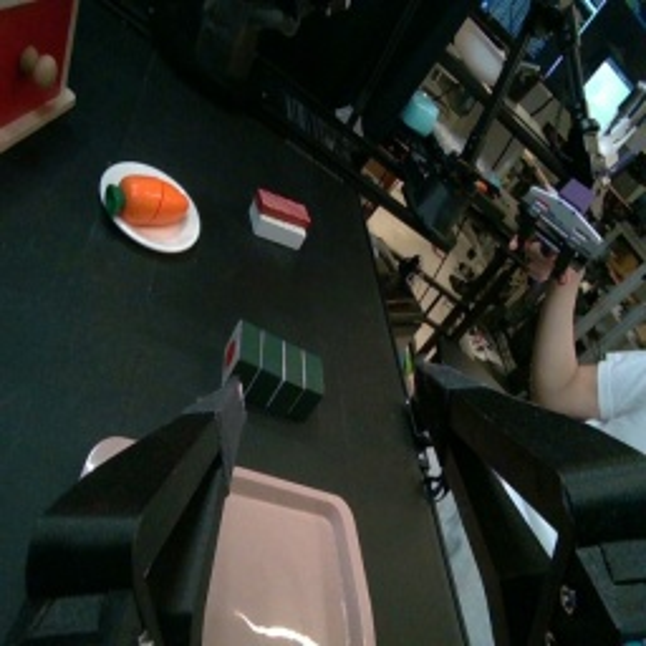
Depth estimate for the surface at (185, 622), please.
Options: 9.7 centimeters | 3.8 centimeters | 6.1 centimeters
9.7 centimeters
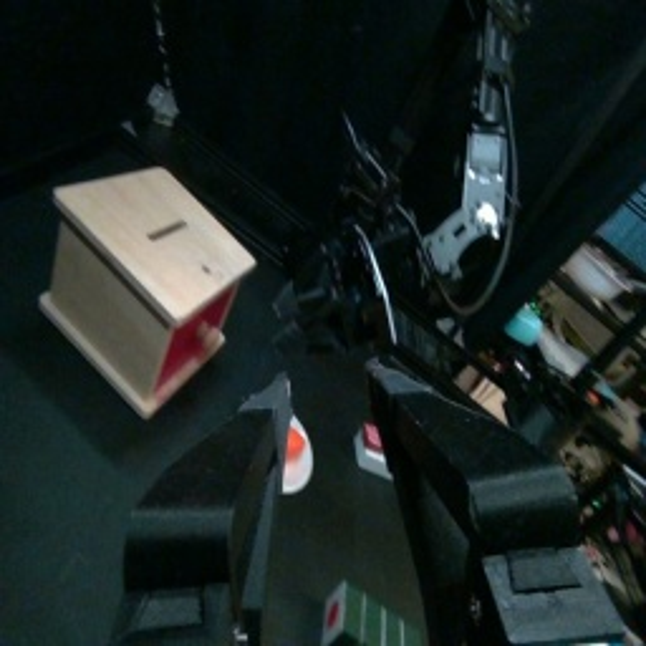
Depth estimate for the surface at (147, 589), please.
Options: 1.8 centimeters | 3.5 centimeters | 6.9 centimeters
6.9 centimeters
